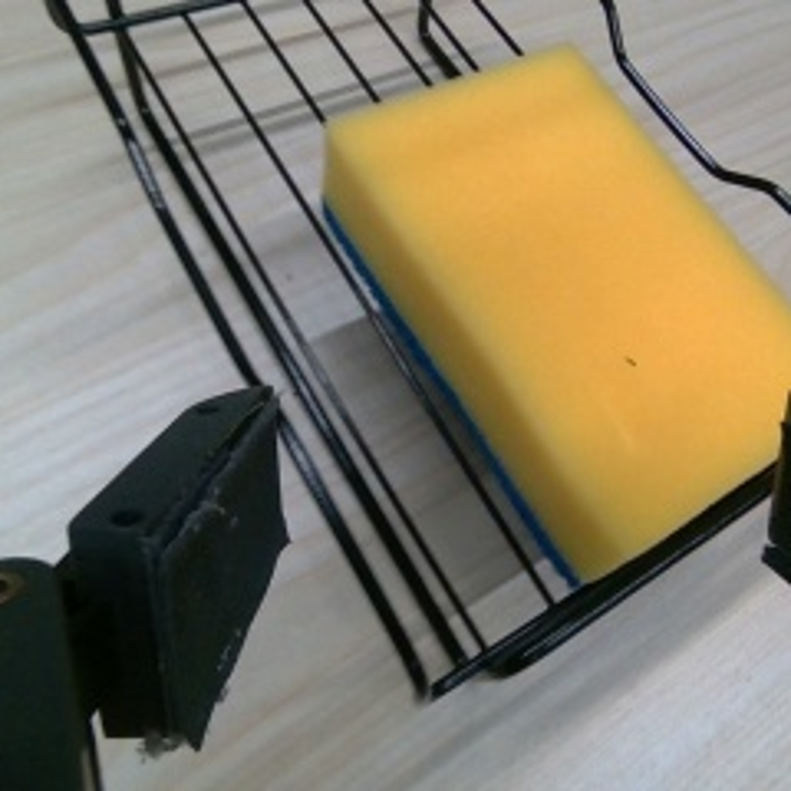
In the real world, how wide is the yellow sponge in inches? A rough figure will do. Maybe 3 inches.
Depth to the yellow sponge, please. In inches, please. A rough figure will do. Roughly 6 inches from the viewpoint.
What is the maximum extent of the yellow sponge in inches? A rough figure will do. Approximately 4 inches.
